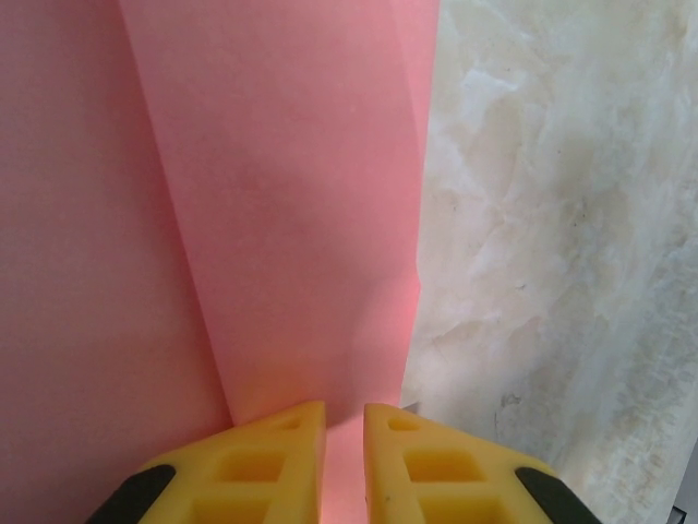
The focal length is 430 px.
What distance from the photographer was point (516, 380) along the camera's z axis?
15.1 cm

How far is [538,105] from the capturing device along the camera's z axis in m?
0.117

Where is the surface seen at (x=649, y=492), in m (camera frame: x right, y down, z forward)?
(0.260, 0.192, 0.359)

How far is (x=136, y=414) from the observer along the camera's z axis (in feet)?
0.228

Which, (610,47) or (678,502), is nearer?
(610,47)

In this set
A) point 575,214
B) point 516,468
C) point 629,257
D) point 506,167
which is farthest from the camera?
point 629,257

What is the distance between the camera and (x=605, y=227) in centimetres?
16.6

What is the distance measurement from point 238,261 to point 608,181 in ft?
0.478

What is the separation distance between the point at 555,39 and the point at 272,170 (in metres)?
0.093

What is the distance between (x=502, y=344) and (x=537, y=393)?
0.043 m

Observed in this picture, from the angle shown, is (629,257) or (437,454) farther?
(629,257)

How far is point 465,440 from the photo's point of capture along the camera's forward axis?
7.3 centimetres

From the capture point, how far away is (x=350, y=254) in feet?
0.289

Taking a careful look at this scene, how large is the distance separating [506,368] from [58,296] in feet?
0.430

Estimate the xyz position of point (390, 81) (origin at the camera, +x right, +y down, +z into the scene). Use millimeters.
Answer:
(9, -36, 83)

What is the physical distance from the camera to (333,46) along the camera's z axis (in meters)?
0.073

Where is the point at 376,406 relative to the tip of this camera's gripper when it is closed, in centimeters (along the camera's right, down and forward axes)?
(0.6, -0.6, -0.7)

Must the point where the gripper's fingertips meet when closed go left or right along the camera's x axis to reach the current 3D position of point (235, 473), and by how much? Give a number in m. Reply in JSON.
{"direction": "left", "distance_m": 0.019}

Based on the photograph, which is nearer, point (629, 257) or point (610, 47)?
point (610, 47)

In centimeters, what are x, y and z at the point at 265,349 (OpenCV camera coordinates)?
(-1.4, 1.6, 8.1)

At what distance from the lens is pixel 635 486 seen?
0.319 m

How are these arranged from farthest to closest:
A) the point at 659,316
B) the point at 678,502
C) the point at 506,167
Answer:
the point at 678,502
the point at 659,316
the point at 506,167

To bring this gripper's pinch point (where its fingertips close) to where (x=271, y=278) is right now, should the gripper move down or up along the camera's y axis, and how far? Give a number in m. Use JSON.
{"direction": "up", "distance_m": 0.032}

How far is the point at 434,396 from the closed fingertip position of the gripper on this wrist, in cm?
3.8

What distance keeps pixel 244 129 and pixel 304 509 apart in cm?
5.7

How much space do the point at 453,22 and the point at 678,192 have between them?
0.618 ft

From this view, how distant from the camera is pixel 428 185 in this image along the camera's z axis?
98mm
